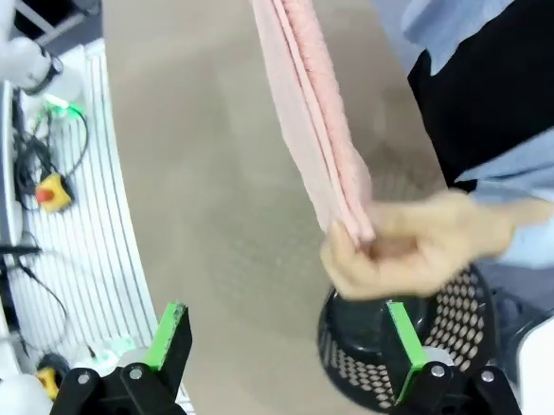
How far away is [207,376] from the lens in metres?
0.585

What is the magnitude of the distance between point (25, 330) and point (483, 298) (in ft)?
3.666

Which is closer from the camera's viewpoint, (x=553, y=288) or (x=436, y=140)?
(x=436, y=140)

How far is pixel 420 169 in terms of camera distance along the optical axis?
0.598 metres

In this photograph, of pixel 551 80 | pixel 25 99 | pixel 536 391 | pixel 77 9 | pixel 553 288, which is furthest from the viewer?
pixel 77 9

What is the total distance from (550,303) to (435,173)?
1492 millimetres

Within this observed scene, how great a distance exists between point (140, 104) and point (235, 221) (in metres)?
0.316

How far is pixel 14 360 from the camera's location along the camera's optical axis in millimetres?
716

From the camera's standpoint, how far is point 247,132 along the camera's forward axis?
2.045 feet

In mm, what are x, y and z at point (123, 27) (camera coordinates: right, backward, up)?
(-358, -668, 425)

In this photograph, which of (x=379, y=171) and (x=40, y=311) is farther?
(x=40, y=311)

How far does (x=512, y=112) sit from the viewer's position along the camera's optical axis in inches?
14.72

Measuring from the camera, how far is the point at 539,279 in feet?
4.497

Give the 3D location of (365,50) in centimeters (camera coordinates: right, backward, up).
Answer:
(17.7, -62.5, 31.6)

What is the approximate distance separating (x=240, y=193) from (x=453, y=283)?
394mm

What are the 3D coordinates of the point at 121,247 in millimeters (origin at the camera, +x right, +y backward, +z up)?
(-378, -771, -97)

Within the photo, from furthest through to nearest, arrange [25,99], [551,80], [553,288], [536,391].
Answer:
[553,288]
[25,99]
[536,391]
[551,80]

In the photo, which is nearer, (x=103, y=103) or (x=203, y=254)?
(x=203, y=254)

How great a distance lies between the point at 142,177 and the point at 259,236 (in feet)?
0.846

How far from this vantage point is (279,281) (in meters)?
0.594

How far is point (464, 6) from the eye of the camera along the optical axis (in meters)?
0.403

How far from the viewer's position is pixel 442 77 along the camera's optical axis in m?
0.514

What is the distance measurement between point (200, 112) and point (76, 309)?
0.605 metres
